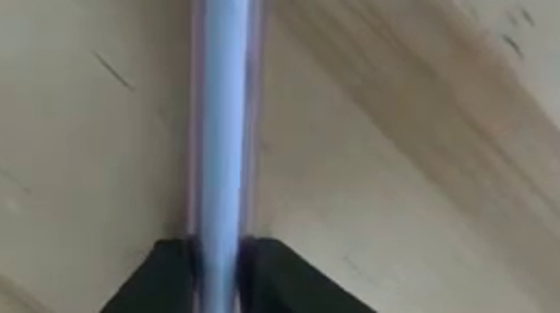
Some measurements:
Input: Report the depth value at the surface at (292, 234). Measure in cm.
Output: Roughly 11.0 cm from the viewpoint.
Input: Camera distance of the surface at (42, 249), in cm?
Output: Somewhere near 10.4 cm.
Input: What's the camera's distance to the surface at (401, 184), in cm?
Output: 11.0 cm, roughly.
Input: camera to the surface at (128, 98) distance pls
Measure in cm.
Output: Roughly 9.7 cm.
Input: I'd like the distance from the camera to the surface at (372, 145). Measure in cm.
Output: Maybe 10.6 cm.
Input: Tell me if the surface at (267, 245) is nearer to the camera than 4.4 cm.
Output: no
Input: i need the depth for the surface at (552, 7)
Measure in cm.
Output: 10.3 cm or so.
